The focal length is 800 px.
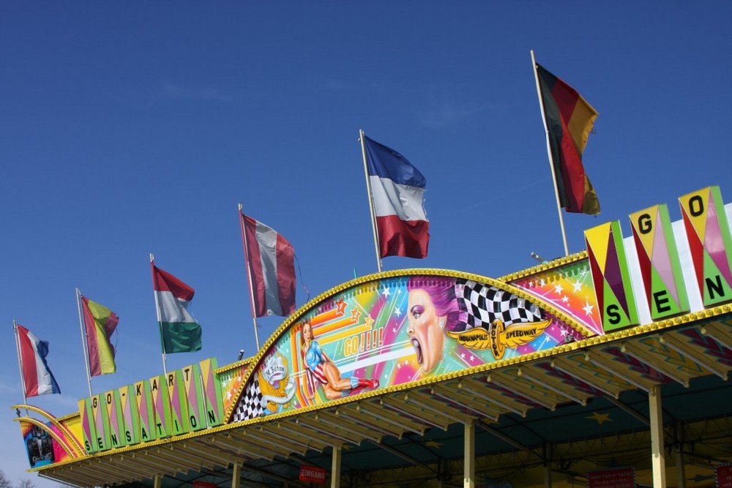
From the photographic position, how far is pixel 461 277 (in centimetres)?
1822

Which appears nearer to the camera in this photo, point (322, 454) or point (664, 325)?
point (664, 325)

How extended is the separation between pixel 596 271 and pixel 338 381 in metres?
7.94

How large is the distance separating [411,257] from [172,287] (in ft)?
33.8

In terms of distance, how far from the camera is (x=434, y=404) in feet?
63.9

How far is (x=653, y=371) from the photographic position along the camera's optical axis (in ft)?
52.3

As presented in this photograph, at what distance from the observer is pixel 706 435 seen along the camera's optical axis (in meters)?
22.0

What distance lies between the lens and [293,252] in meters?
26.3

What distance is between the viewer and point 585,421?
22906 millimetres

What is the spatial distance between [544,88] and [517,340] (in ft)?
20.4

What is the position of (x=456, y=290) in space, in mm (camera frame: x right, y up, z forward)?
(2062, -1069, 18297)

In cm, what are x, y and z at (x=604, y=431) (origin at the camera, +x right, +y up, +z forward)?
(704, -552, 2362)

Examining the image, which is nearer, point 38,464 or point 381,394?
point 381,394

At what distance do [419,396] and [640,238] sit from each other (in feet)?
22.5

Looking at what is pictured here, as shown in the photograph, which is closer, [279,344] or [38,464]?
[279,344]

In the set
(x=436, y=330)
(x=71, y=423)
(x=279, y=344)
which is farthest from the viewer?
(x=71, y=423)

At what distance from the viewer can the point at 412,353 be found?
19047mm

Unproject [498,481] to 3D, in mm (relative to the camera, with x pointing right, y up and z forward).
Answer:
(4468, -8044, 27125)

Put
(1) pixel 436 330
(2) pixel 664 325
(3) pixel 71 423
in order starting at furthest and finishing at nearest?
(3) pixel 71 423 > (1) pixel 436 330 > (2) pixel 664 325

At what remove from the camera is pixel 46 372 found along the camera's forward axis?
1394 inches

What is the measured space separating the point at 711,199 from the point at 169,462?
70.2 feet

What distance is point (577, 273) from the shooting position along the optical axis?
16.2 m

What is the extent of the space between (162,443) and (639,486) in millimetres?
15133
